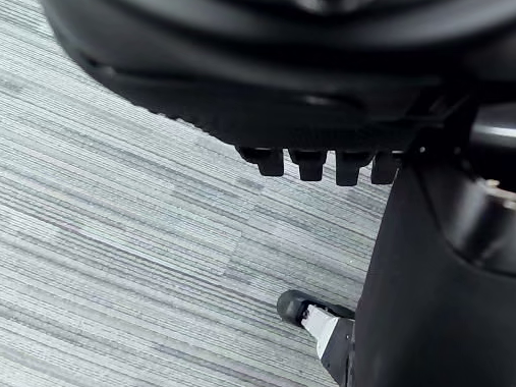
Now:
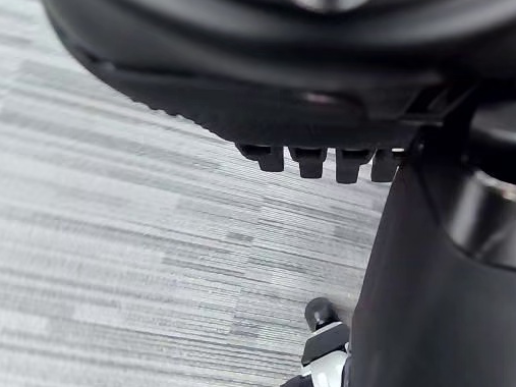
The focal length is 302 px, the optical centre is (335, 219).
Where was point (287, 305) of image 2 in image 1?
[285, 260]
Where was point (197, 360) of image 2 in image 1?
[188, 294]
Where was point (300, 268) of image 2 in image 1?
[304, 225]
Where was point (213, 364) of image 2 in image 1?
[202, 301]
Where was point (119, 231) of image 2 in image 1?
[135, 159]
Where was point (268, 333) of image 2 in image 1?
[261, 283]
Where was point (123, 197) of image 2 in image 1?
[144, 127]
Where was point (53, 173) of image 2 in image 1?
[85, 95]
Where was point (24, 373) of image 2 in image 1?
[28, 275]
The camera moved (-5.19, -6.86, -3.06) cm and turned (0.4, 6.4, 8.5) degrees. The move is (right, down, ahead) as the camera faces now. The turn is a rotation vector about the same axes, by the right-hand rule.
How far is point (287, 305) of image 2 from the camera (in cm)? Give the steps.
Match in image 1: (285, 260)
Lens distortion: small
Without the rotation = (285, 260) rotated by (-0.4, -6.4, -8.5) degrees = (257, 273)
Parallax in y = 273 - 305 = -32 px
Pixels from centre = 273 - 219 = 54 px
Depth = (focal length · move down - pixels from centre · move ahead) / parallax = (302 · (-6.86) - 54 · (-3.06)) / (-32) = (-2071.72 - (-165.24)) / (-32) = -1906.48 / (-32) = 59.6 cm
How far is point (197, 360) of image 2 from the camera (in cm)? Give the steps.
Match in image 1: (188, 294)
Lens distortion: small
Without the rotation = (188, 294) rotated by (-0.4, -6.4, -8.5) degrees = (158, 326)
Parallax in x = 158 - 197 = -39 px
Pixels from centre = 158 - 335 = -177 px
Depth = (focal length · move right - pixels from centre · move ahead) / parallax = (302 · (-5.19) - (-177) · (-3.06)) / (-39) = (-1567.38 - 541.62) / (-39) = -2109 / (-39) = 54.1 cm
